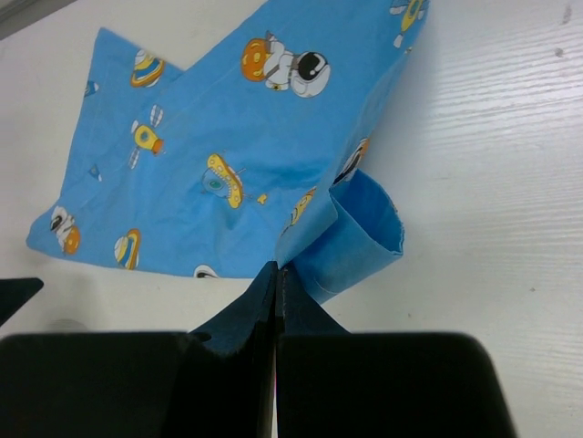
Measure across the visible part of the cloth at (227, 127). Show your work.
Actual span ~ 23.3 cm
Edges: (211, 276), (238, 28)
Span in pixels = sqrt((238 - 211)**2 + (276 - 28)**2) = 249 px
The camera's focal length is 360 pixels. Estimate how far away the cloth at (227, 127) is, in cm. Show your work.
Depth = focal length * actual span / span in pixels = 360 * 23.3 / 249 = 33.7 cm
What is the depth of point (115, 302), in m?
0.443
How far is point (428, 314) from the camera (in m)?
0.274
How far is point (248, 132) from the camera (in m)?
0.324
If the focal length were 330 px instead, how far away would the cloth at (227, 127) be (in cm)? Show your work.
Depth = focal length * actual span / span in pixels = 330 * 23.3 / 249 = 30.9 cm
